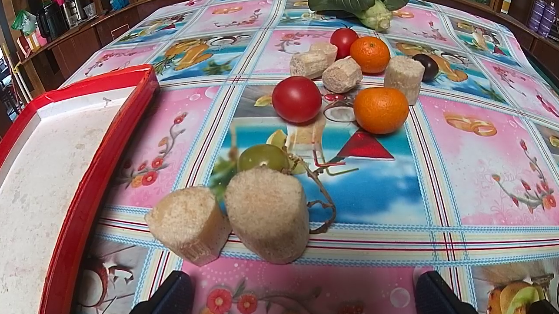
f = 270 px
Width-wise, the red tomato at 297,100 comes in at 3.1 cm.
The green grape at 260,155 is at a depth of 12.5 cm.
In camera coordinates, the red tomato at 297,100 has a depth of 15.6 cm.
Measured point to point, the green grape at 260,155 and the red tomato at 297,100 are 5.2 cm apart.
